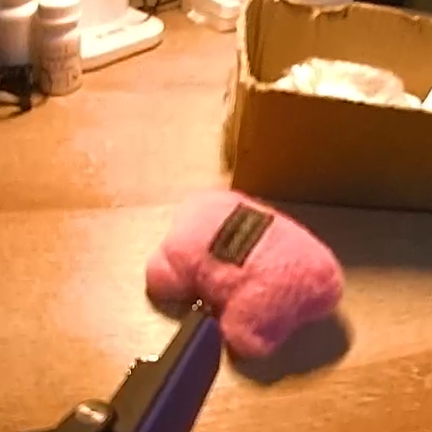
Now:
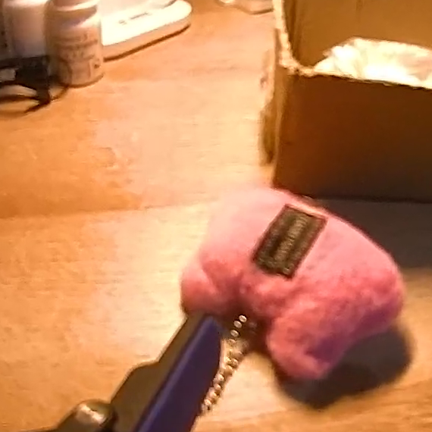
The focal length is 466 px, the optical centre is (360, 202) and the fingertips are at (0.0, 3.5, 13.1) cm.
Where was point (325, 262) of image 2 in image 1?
[271, 252]
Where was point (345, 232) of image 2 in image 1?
[290, 228]
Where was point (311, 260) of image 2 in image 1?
[260, 250]
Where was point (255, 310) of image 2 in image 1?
[210, 294]
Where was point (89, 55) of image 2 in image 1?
[68, 66]
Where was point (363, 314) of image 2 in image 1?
[304, 300]
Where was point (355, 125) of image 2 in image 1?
[306, 137]
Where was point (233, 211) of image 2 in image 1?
[194, 209]
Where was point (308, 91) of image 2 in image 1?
[262, 105]
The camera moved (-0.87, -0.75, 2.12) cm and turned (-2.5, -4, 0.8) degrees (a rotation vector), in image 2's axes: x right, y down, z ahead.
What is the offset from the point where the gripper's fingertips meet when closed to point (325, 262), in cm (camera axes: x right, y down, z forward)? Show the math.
Match in image 1: (271, 252)
Lens distortion: small
With the camera's turn undone = (271, 252) rotated by (2.5, 4, -0.8) degrees = (305, 232)
Shift in y = 232 - 262 = -30 px
Pixels from centre = 232 - 202 = 30 px
Depth = (focal length * move down - pixels from centre * move ahead) / shift = (466 * (-0.75) - 30 * 2.12) / (-30) = (-349.5 - 63.6) / (-30) = -413.1 / (-30) = 13.8 cm
Right of the camera = (x - centre x) * depth / focal length = (325 - 360) * 13.8 / 466 = -1.0 cm
Down from the camera = (y - centre y) * depth / focal length = (262 - 202) * 13.8 / 466 = 1.8 cm
From the fingertips = (right, down, depth) - fingertips = (-1.0, 1.8, 13.8) - (0.0, 3.5, 13.1) = (-1.0, -1.7, 0.7) cm
Between the fingers? maybe
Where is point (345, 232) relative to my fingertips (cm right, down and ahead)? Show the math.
Match in image 1: (290, 228)
Lens distortion: small
With the camera's turn undone = (290, 228) rotated by (2.5, 4, -0.8) degrees = (323, 208)
Shift in y = 208 - 232 = -24 px
Pixels from centre = 208 - 202 = 6 px
Depth = (focal length * move down - pixels from centre * move ahead) / shift = (466 * (-0.75) - 6 * 2.12) / (-24) = (-349.5 - 12.72) / (-24) = -362.22 / (-24) = 15.1 cm
Right of the camera = (x - centre x) * depth / focal length = (345 - 360) * 15.1 / 466 = -0.5 cm
Down from the camera = (y - centre y) * depth / focal length = (232 - 202) * 15.1 / 466 = 1.0 cm
From the fingertips = (right, down, depth) - fingertips = (-0.5, 1.0, 15.1) - (0.0, 3.5, 13.1) = (-0.5, -2.5, 2.0) cm
Between the fingers? no
